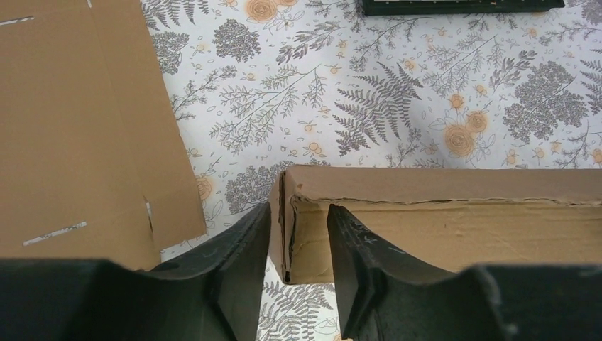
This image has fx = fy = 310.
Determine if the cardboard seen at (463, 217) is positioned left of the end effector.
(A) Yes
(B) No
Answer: (B)
